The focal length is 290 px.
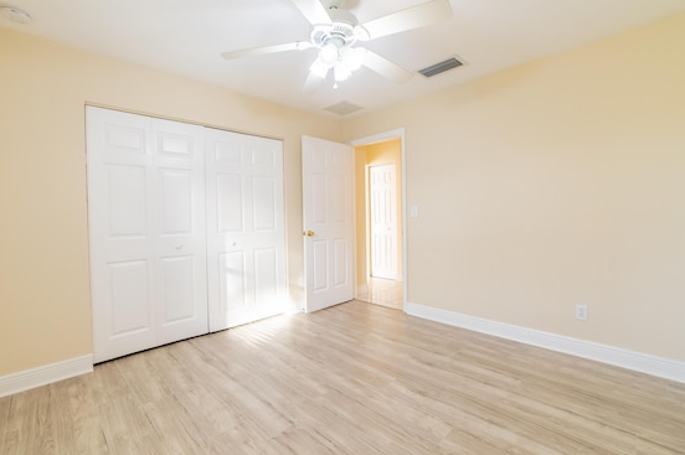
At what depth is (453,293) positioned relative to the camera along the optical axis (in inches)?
127

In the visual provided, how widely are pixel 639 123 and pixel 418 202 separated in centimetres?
186

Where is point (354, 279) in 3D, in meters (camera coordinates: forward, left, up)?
(4.19, -0.16, -0.73)

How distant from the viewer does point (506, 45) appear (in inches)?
90.4

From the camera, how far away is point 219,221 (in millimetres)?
2991

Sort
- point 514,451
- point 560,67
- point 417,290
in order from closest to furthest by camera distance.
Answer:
point 514,451
point 560,67
point 417,290

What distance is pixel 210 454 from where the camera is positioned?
1486mm

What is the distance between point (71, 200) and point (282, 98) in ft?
7.08

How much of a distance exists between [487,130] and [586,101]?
29.4 inches

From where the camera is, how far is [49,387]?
206 cm

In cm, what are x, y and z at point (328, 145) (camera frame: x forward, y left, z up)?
(375, 19, 107)

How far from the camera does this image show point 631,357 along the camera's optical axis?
7.45ft

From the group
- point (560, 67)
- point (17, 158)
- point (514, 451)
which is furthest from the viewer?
point (560, 67)

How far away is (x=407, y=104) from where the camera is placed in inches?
136

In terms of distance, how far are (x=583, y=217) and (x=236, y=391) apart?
2958 millimetres

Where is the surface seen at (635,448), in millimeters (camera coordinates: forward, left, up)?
(1532, -1455, -1092)

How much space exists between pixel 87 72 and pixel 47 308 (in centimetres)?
182

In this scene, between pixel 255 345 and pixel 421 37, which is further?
pixel 255 345

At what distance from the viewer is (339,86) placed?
2.99 m

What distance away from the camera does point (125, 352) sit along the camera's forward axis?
2.47 m

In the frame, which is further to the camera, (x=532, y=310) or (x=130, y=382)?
(x=532, y=310)

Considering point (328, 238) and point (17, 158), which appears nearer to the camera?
point (17, 158)

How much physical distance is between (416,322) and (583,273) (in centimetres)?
157
